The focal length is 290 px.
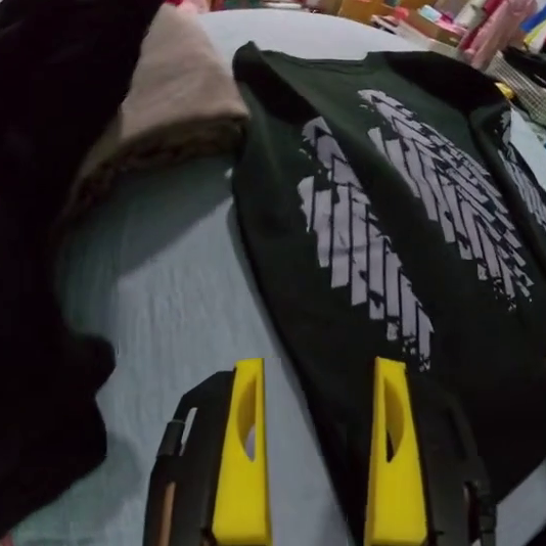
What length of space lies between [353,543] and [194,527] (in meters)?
0.181

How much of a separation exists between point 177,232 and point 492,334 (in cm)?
31.9

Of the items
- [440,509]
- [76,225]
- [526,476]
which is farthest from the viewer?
[76,225]

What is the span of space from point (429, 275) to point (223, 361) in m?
0.205

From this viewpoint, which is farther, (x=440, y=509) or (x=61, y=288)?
(x=61, y=288)

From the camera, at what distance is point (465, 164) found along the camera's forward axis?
1.178ft

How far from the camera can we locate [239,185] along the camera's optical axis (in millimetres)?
287

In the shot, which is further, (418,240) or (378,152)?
(378,152)

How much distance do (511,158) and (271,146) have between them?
42.2 centimetres

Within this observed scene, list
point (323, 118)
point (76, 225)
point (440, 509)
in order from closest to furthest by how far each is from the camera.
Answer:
point (440, 509) < point (76, 225) < point (323, 118)

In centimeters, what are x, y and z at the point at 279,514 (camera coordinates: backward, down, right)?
(-15.4, 16.6, -0.1)

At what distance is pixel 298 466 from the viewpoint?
0.172m

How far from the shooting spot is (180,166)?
31.1 centimetres

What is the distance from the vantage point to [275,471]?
17.0 cm

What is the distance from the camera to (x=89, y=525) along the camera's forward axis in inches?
5.54

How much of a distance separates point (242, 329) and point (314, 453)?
10.9 cm

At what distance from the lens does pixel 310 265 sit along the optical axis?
0.252 metres

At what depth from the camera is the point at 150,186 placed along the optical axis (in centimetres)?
29.6

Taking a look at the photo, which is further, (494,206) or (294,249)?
(494,206)

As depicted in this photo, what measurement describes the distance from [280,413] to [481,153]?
49.3 cm

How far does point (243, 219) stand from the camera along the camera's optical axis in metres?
0.272

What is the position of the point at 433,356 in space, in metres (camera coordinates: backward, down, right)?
(-0.216, 0.065, 0.138)

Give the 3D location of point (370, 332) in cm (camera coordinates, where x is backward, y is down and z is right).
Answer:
(-22.4, 4.6, 8.0)
